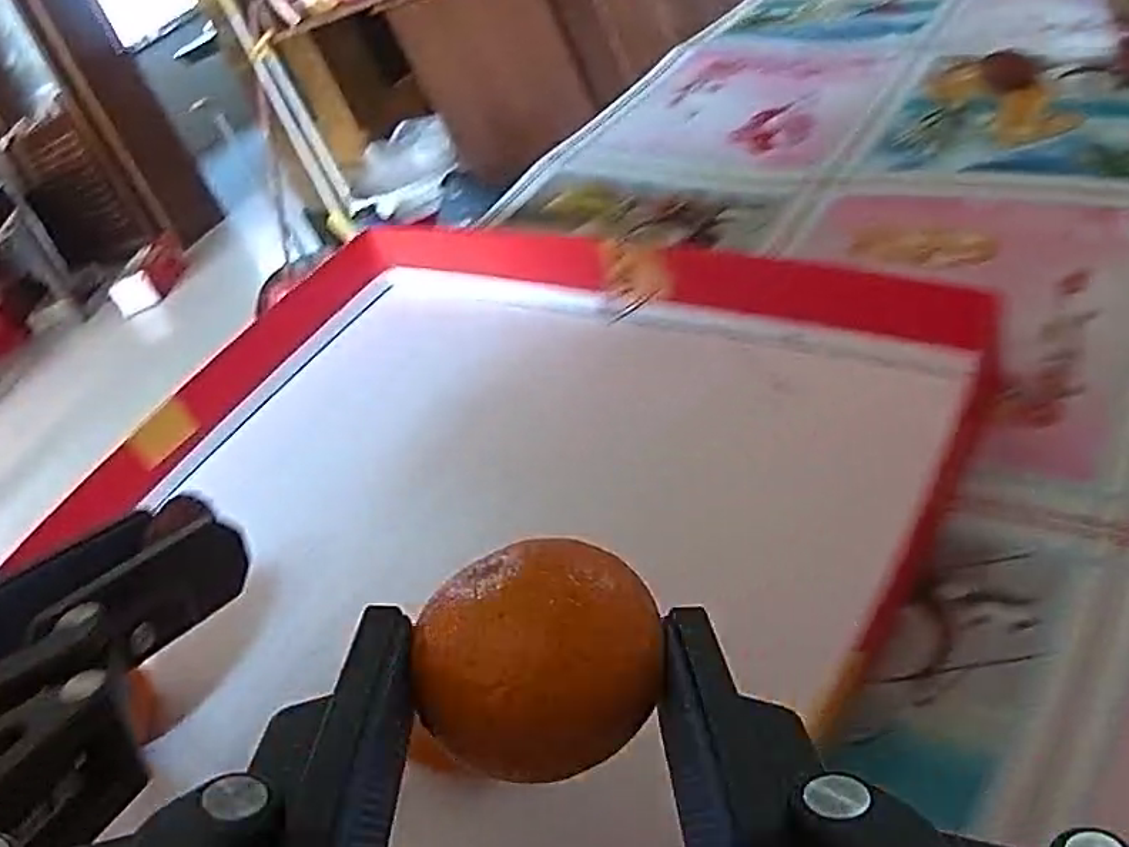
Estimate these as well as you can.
- At what distance from the camera does the orange near (538, 659) appear?
Options: 18.5 cm | 60.6 cm | 10.2 cm | 33.5 cm
- 10.2 cm
- What's the actual width across the orange near (538, 659)?
Options: 3.2 cm | 1.6 cm
- 3.2 cm
